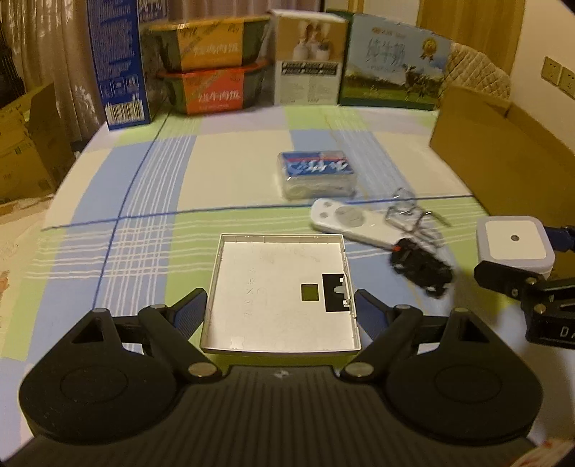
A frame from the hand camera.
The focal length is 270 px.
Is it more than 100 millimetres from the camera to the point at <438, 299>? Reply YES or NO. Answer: YES
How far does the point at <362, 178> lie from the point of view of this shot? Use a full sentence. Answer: The point at <362, 178> has a depth from the camera of 326 millimetres.
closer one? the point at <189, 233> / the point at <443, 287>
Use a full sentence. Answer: Of the point at <189, 233> and the point at <443, 287>, the shallower in depth is the point at <443, 287>.
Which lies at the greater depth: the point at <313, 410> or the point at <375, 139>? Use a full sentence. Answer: Of the point at <313, 410> and the point at <375, 139>, the camera is farther from the point at <375, 139>.
